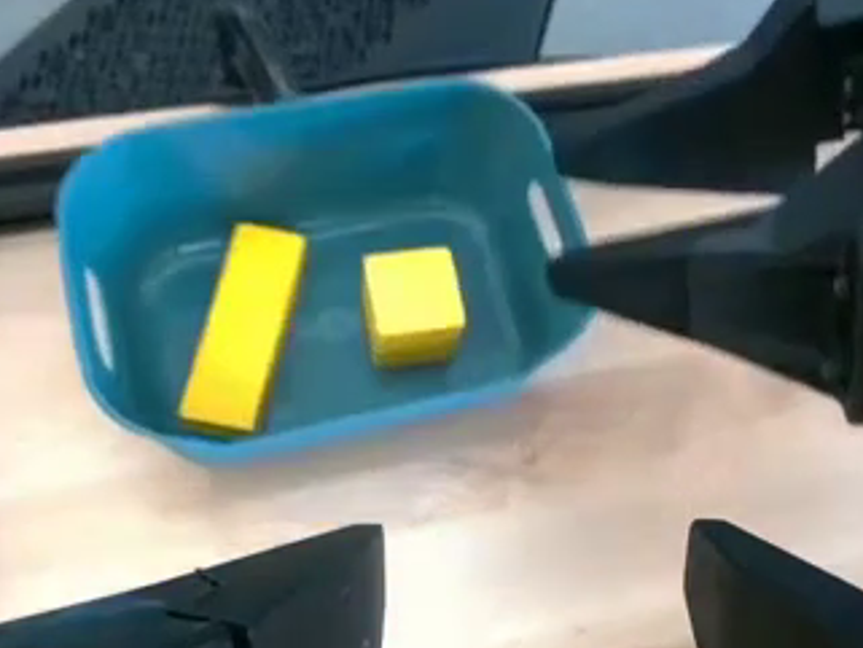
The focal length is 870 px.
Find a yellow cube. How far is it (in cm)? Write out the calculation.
Pixel: (412, 302)
Edge pixels: (408, 248), (420, 363)
Size in pixels = sqrt((420 - 408)**2 + (363 - 248)**2) = 116 px
Actual size ~ 4.1 cm
Depth = focal length * actual size / size in pixels = 870 * 4.1 / 116 = 30.7 cm
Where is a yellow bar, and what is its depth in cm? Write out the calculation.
Pixel: (245, 324)
Edge pixels: (208, 317), (282, 339)
Size in pixels = sqrt((282 - 208)**2 + (339 - 317)**2) = 77 px
Actual size ~ 2.7 cm
Depth = focal length * actual size / size in pixels = 870 * 2.7 / 77 = 30.5 cm
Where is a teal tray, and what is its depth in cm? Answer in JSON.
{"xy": [127, 219], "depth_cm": 29.5}
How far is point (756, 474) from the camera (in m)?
0.33
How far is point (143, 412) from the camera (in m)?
0.28
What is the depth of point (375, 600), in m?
0.10
